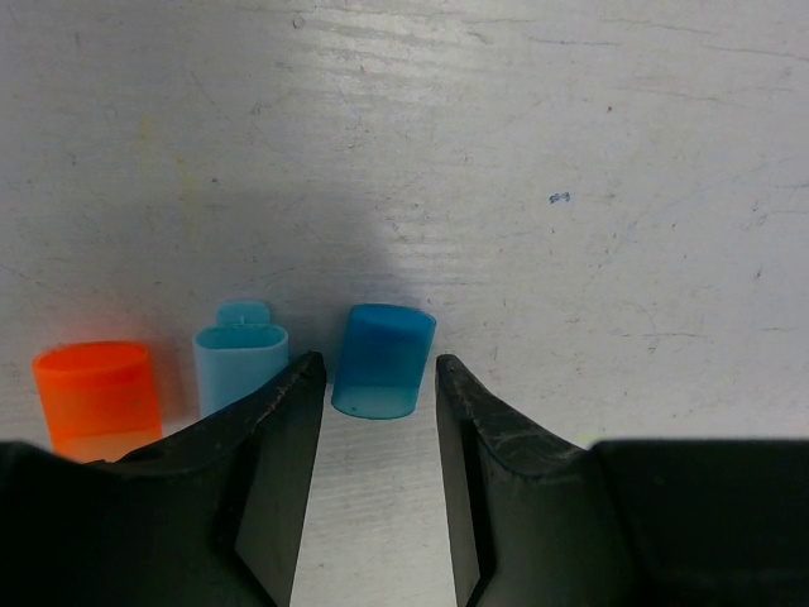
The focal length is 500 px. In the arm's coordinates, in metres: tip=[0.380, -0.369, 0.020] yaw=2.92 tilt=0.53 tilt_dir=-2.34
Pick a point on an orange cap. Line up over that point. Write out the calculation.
Orange cap: at (96, 386)
Spot straight below the gripper: (377, 364)
Offset right in the image ≈ -0.073 m
Offset up in the image ≈ 0.009 m (measured parallel to the ground, though from here the point appears below the landing spot)
Image right, in the arm's axes = (cos(yaw), sin(yaw)) = (cos(2.92), sin(2.92)) = (-0.976, 0.220)
Image up, in the arm's axes = (-sin(yaw), cos(yaw)) = (-0.220, -0.976)
Move = offset right × image right + offset up × image up = -0.073 × (-0.976, 0.220) + 0.009 × (-0.220, -0.976) = (0.069, -0.025) m
Target = tip + move = (0.380, -0.369) + (0.069, -0.025) = (0.449, -0.394) m
Length of the move = √(0.069² + (-0.025)²) = 0.073 m
Lined up already (within 0.02 m)? 0.073 ≥ 0.02, so no
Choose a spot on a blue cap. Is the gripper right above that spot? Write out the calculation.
Blue cap: at (388, 338)
Spot straight below the gripper: (377, 364)
Offset right in the image ≈ 0.003 m
Offset up in the image ≈ 0.009 m
Image right, in the arm's axes = (cos(yaw), sin(yaw)) = (cos(2.92), sin(2.92)) = (-0.976, 0.220)
Image up, in the arm's axes = (-sin(yaw), cos(yaw)) = (-0.220, -0.976)
Move = offset right × image right + offset up × image up = 0.003 × (-0.976, 0.220) + 0.009 × (-0.220, -0.976) = (-0.005, -0.008) m
Target = tip + move = (0.380, -0.369) + (-0.005, -0.008) = (0.375, -0.377) m
Length of the move = √((-0.005)² + (-0.008)²) = 0.009 m
Lined up (within 0.02 m)? 0.009 < 0.02, so yes
